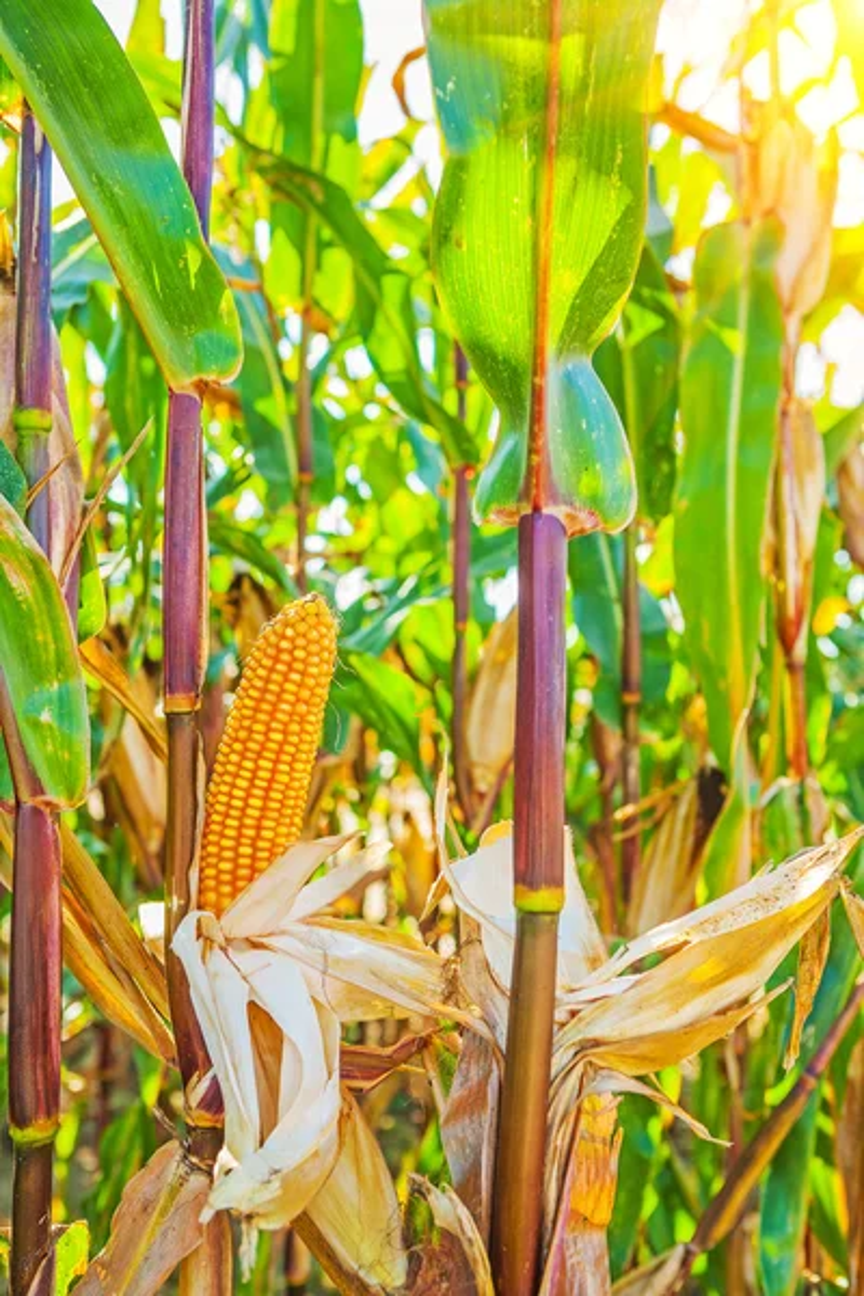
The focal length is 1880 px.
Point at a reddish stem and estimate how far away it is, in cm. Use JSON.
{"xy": [532, 901], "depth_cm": 84.0}
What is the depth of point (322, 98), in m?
1.795
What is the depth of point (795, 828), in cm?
143.6
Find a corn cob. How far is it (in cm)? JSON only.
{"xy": [266, 750], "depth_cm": 94.9}
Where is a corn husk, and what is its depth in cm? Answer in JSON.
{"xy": [638, 1011], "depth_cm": 90.6}
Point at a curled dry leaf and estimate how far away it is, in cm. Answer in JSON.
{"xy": [294, 1042], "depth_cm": 91.2}
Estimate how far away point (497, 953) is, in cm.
94.2
